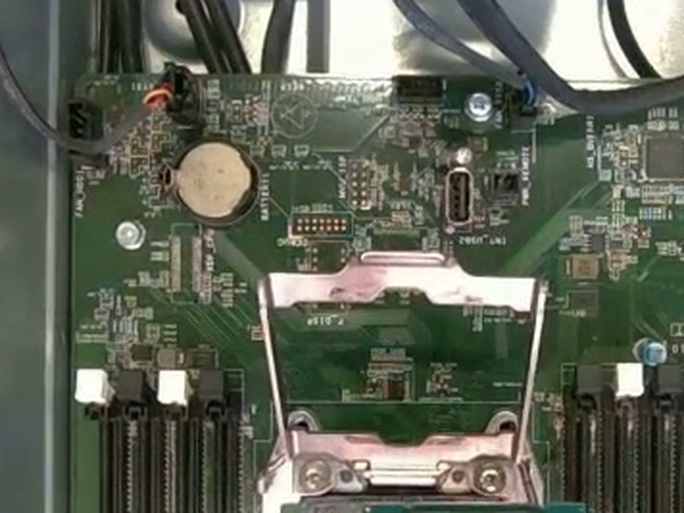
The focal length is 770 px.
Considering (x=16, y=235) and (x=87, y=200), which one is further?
(x=87, y=200)

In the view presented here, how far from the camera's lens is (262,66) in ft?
0.745

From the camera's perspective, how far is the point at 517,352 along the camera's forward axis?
202 millimetres

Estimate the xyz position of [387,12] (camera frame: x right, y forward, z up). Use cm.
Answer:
(1.4, 22.9, 7.1)

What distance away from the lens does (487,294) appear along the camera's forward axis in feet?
0.665

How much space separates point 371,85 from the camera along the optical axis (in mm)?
213

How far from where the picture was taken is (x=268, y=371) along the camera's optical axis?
0.684 feet

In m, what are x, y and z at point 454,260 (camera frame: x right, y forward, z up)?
(0.031, 0.208, -0.001)

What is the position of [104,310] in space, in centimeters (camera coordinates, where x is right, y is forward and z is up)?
(-6.4, 21.5, -1.5)

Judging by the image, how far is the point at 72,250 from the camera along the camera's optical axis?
0.218 meters

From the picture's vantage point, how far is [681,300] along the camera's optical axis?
0.653 ft

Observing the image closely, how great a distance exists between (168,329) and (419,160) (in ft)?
0.270

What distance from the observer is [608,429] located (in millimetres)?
193

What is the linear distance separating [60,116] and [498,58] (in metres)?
0.121

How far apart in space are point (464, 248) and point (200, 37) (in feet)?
0.317

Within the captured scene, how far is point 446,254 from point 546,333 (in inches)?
1.37

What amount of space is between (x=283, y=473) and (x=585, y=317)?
0.301 ft

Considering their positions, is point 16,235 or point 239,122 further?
point 239,122

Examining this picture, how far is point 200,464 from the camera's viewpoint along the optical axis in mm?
206

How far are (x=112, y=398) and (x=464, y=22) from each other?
0.143 m

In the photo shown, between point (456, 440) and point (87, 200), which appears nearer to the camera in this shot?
point (456, 440)
